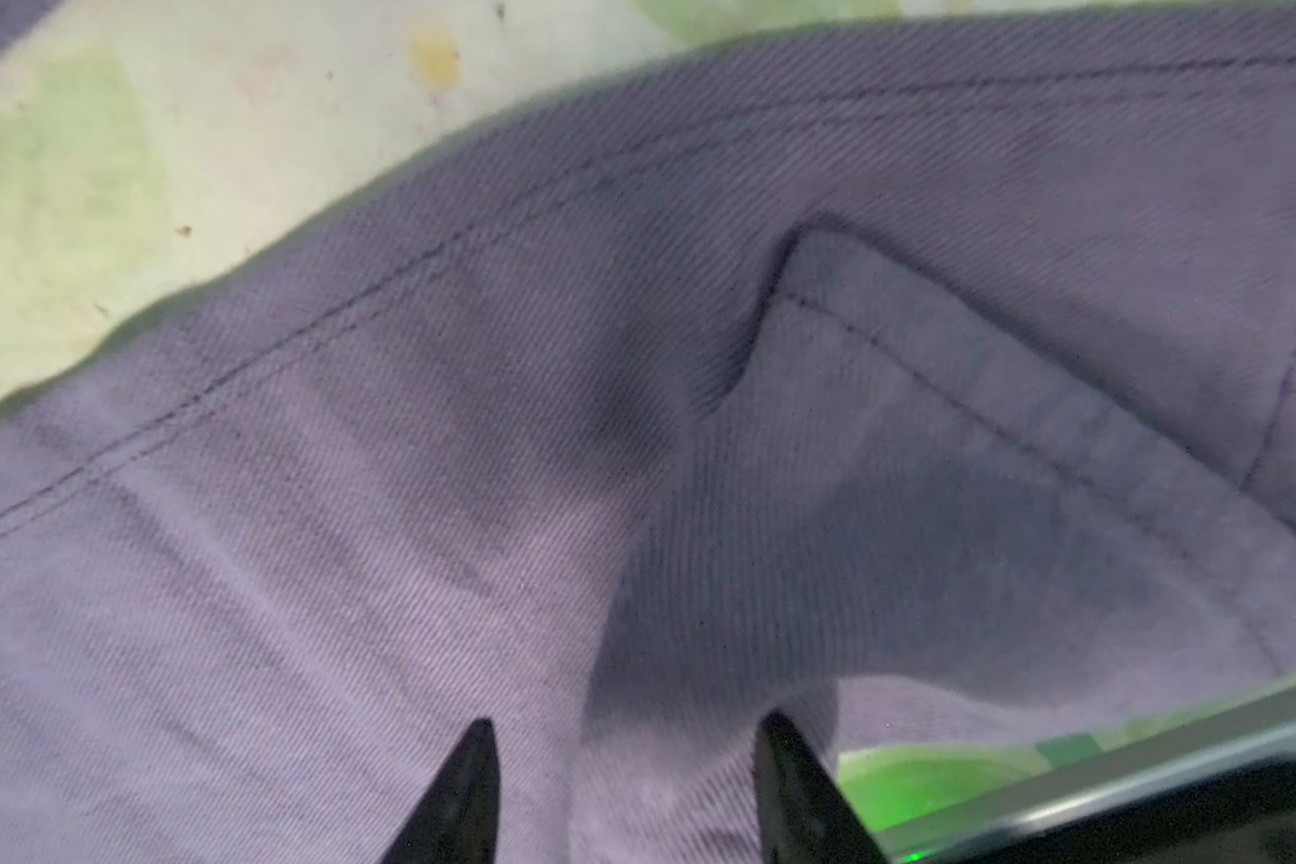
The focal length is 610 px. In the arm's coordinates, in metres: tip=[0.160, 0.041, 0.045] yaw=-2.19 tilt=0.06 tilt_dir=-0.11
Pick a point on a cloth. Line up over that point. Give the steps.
Cloth: pixel (693, 421)
Going straight down, the gripper lands at: (615, 627)
Gap right in the picture ≈ 0.014 m
Gap up in the picture ≈ 0.034 m
Picture right, in the arm's axes = (cos(yaw), sin(yaw)) = (cos(-2.19), sin(-2.19)) = (-0.580, -0.814)
Picture up, in the arm's axes = (-sin(yaw), cos(yaw)) = (0.814, -0.580)
Move = gap right * picture right + gap up * picture up = 0.014 * (-0.580, -0.814) + 0.034 * (0.814, -0.580) = (0.020, -0.031) m
Goal = tip + move = (0.160, 0.041) + (0.020, -0.031) = (0.180, 0.010) m
Distance to move = sqrt(0.020^2 + (-0.031)^2) = 0.037 m
Lined up already (within 0.02 m)? 0.037 >= 0.02, so no
